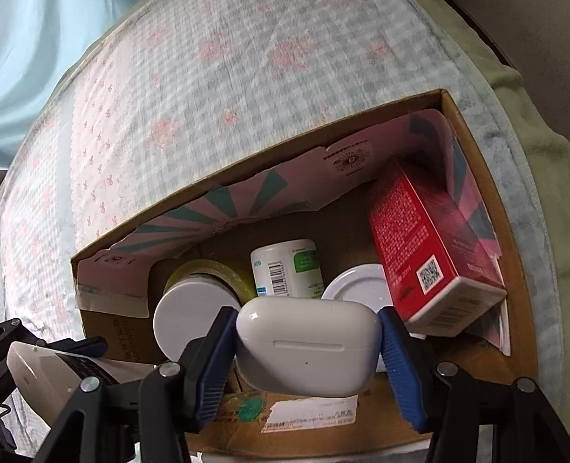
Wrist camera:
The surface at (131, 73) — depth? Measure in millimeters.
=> Approx. 350 millimeters
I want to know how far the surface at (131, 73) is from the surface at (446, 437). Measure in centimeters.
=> Approx. 50.4 centimeters
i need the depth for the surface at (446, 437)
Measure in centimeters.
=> Approx. 4.2 centimeters
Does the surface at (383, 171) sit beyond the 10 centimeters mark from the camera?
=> Yes
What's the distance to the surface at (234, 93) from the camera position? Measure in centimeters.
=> Approx. 27.3 centimeters
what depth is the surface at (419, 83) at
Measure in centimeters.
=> Approx. 20.6 centimeters
